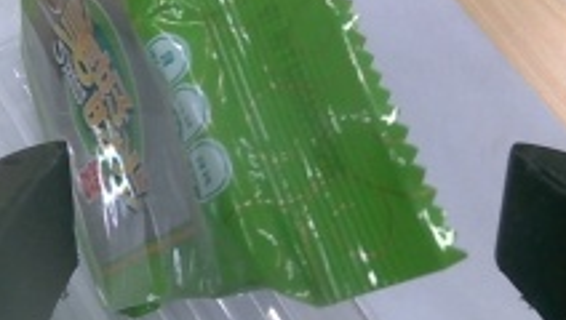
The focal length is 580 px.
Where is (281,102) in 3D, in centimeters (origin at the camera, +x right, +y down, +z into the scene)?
(0.0, -0.9, 8.6)

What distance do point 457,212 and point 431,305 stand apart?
1.51 inches

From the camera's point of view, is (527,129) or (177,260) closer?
(177,260)

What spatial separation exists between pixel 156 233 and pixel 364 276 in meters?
0.037

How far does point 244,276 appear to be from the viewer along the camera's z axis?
92 millimetres

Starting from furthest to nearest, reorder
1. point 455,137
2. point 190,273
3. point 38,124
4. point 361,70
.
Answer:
point 455,137
point 38,124
point 190,273
point 361,70

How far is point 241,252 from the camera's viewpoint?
9.1 cm

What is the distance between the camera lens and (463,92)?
25.0 centimetres

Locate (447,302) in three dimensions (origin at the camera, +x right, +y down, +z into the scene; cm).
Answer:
(6.1, 5.4, 22.6)

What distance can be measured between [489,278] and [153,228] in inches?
6.63

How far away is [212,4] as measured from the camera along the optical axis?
9.4 cm

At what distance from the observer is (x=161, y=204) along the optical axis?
0.092m

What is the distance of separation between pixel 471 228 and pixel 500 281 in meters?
0.023

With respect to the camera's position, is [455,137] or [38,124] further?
[455,137]

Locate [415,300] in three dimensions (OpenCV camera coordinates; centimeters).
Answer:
(4.9, 5.2, 22.4)

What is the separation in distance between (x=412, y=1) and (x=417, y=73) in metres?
0.034

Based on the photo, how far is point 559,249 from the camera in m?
0.088

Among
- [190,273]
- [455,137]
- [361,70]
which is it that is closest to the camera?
[361,70]

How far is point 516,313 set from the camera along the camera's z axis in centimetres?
23.0

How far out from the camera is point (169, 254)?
0.117m

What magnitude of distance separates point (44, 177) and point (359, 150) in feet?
0.155

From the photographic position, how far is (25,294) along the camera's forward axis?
0.077m

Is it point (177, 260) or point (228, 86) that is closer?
point (228, 86)
